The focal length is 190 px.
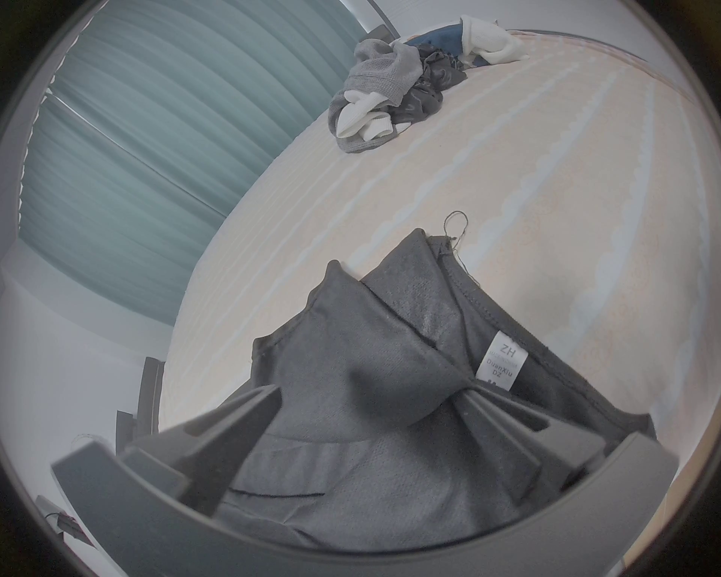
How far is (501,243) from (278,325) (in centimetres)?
22.3

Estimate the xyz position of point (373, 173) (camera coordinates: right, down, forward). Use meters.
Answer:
(0.017, -0.146, 0.227)

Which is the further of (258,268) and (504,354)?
(258,268)

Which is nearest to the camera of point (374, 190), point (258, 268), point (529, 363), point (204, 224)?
point (529, 363)

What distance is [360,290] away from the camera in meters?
0.15

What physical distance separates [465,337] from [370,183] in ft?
0.66

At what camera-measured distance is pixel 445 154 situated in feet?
0.56

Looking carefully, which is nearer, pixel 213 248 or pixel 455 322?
pixel 455 322

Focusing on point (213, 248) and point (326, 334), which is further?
point (213, 248)

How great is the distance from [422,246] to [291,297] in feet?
0.51

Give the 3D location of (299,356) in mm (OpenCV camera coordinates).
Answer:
(-55, 61, 166)

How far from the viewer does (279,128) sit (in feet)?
3.43

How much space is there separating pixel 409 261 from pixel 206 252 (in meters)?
1.39

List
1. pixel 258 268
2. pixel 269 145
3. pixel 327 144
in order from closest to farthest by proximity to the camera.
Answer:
pixel 258 268, pixel 327 144, pixel 269 145

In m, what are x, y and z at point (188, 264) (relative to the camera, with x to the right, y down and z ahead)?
(-1.598, -0.226, 1.438)

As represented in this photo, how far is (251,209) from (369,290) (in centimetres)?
67.4

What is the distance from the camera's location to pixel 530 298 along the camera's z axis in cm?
8.8

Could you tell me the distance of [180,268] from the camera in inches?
56.19

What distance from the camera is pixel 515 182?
0.12 metres

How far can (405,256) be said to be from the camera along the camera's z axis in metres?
0.14

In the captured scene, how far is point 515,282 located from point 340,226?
180mm

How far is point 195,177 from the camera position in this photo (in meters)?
1.02

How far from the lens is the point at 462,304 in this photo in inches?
4.31
